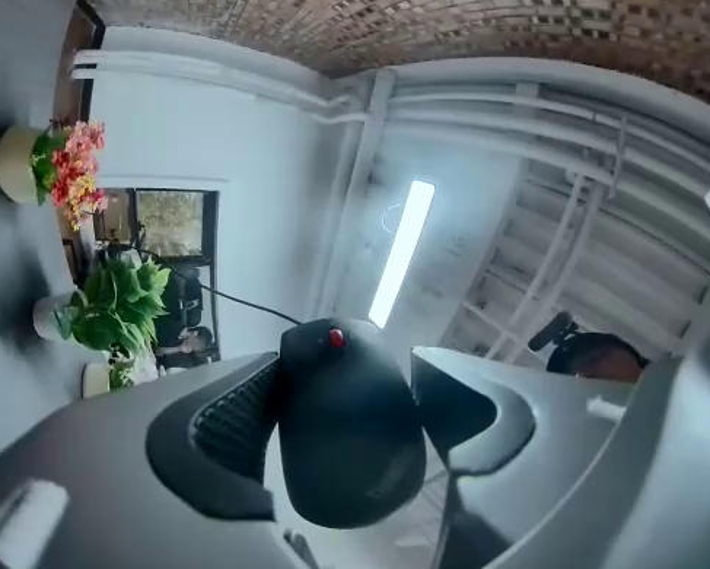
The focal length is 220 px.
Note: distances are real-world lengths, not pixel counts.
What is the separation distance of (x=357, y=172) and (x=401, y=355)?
1894 mm

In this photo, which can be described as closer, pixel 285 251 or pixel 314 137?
pixel 314 137

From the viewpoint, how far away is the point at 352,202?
1927 mm

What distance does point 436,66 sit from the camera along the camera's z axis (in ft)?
3.287

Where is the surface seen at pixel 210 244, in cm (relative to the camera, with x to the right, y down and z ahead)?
(-154.8, -39.3, 205.9)

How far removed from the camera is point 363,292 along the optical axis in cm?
266.6

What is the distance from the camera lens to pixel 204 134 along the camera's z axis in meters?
1.318

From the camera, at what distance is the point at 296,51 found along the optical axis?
1139 mm

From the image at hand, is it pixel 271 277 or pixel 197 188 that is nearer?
pixel 197 188

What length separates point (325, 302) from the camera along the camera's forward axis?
8.818 ft

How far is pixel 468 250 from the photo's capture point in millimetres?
1417

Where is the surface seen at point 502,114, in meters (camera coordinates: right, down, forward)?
(0.869, -0.931, 0.903)

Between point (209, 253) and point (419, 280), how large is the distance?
2220mm

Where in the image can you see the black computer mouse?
(350, 441)

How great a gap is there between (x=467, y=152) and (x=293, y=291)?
260.0 centimetres

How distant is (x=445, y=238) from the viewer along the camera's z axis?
1.771 m

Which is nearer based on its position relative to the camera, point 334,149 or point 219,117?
point 219,117

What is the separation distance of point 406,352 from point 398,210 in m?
1.463
